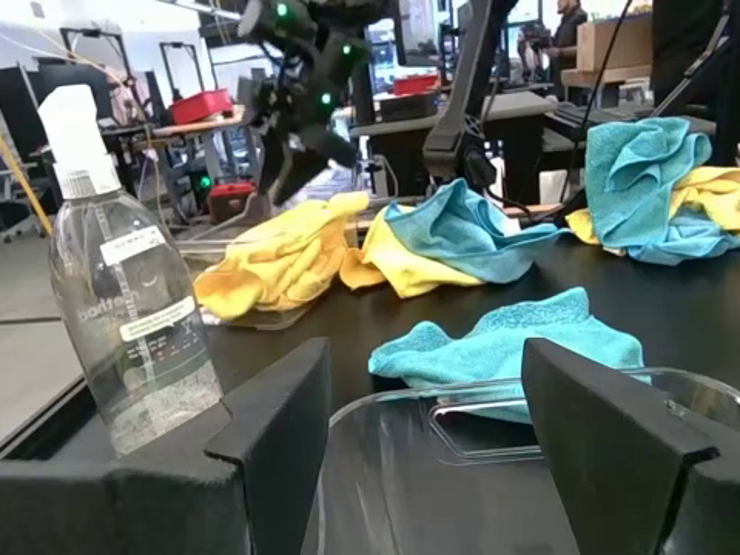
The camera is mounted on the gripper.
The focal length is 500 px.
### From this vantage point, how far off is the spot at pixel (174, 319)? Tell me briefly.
Maybe 32 centimeters.

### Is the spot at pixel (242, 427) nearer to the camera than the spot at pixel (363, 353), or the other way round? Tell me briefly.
The spot at pixel (242, 427) is closer to the camera.

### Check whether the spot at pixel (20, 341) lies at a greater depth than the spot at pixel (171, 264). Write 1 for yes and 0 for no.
1

